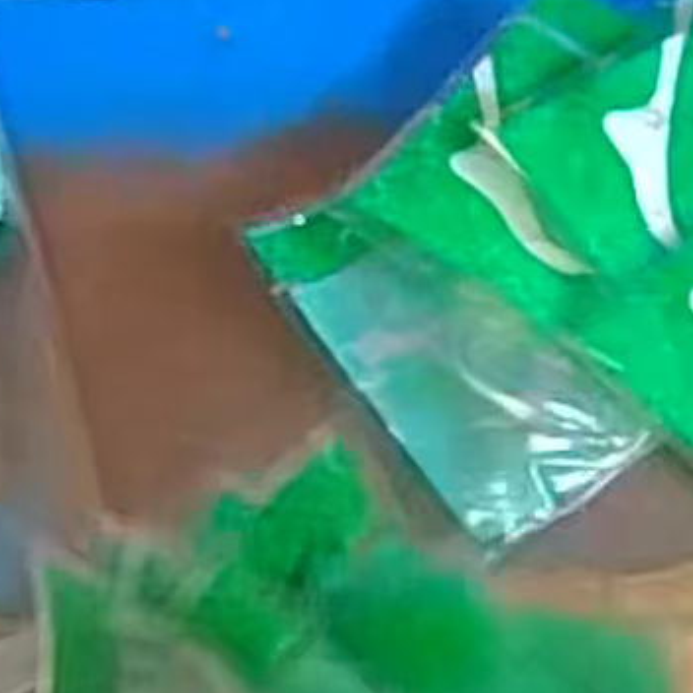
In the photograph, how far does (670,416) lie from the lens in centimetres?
45.8

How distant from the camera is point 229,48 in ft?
1.81

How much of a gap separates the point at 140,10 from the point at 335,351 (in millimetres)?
161

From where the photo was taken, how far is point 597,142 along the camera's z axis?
50.4 centimetres

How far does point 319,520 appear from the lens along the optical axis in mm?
350

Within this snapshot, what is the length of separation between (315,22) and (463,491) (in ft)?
0.65

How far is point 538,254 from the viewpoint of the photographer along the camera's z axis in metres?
0.48

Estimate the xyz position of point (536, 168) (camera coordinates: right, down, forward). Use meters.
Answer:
(0.062, -0.059, 0.497)

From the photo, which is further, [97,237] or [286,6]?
[286,6]

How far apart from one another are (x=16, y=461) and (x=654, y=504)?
0.18 m

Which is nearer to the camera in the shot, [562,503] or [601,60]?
[562,503]

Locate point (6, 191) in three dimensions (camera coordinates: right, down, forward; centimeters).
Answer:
(-10.8, -5.0, 50.5)

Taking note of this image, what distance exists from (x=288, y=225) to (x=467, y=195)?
5.9 centimetres

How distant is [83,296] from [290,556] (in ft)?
0.55

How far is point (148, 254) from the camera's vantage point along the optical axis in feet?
1.63

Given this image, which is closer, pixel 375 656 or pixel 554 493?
pixel 375 656

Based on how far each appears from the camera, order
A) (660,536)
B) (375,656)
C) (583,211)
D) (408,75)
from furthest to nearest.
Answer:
(408,75), (583,211), (660,536), (375,656)

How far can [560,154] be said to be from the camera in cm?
49.9

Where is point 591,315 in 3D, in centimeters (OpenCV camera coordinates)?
(7.7, -0.9, 47.4)

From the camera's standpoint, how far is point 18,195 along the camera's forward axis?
50.5 centimetres

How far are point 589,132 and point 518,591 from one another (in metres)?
0.16

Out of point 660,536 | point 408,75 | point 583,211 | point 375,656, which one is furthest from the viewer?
point 408,75

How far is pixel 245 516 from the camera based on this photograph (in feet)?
1.15
